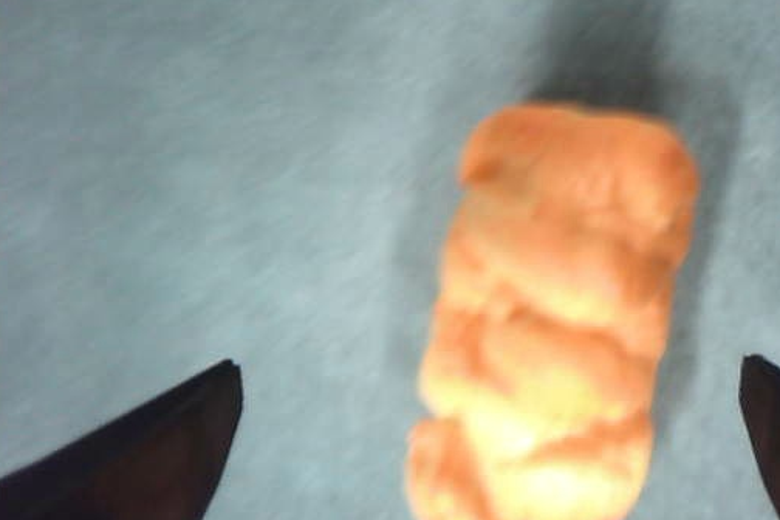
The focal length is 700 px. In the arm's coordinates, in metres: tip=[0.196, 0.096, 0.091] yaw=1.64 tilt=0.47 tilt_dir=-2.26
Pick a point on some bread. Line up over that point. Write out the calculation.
Bread: pixel (548, 339)
Spot straight below the gripper: (548, 338)
Error right in the image: about 0.000 m
Error up in the image: about -0.001 m
Image right, in the arm's axes = (cos(yaw), sin(yaw)) = (cos(1.64), sin(1.64)) = (-0.069, 0.998)
Image up, in the arm's axes = (-sin(yaw), cos(yaw)) = (-0.998, -0.069)
Move = error right * image right + error up * image up = 0.000 * (-0.069, 0.998) + (-0.001) * (-0.998, -0.069) = (0.001, 0.000) m
New position = tip + move = (0.196, 0.096) + (0.001, 0.000) = (0.197, 0.096) m
Length of the move = sqrt(0.001^2 + 0.000^2) = 0.001 m
Lined up to begin with (within 0.02 m)? 0.001 < 0.02, so yes
